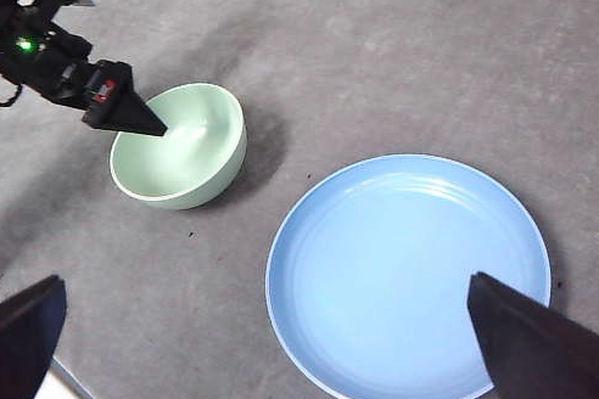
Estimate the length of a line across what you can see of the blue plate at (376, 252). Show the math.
Physical size ≈ 19.8 cm
Opposite edges: (328, 392), (478, 170)
Size in the image = √((478 - 328)² + (392 - 170)²) = 268 px
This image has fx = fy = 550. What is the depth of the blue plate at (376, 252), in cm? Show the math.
Distance = focal length × physical size / size in the image = 550 × 19.8 / 268 = 40.6 cm
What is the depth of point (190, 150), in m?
0.57
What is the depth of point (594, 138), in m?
0.43
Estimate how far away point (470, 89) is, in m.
0.50
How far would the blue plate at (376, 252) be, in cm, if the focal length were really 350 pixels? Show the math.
Distance = focal length × physical size / size in the image = 350 × 19.8 / 268 = 25.9 cm
